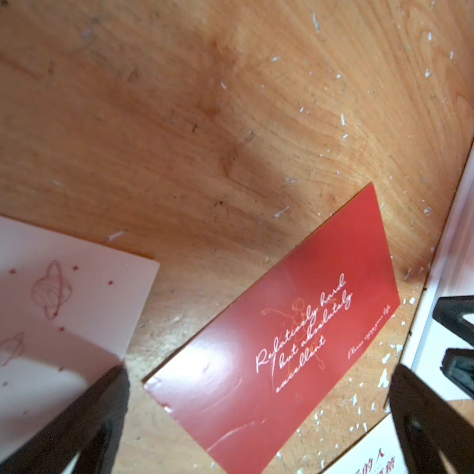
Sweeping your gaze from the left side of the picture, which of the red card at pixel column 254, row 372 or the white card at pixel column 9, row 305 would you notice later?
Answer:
The red card.
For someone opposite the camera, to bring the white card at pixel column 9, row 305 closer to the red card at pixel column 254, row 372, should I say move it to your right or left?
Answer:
Left.
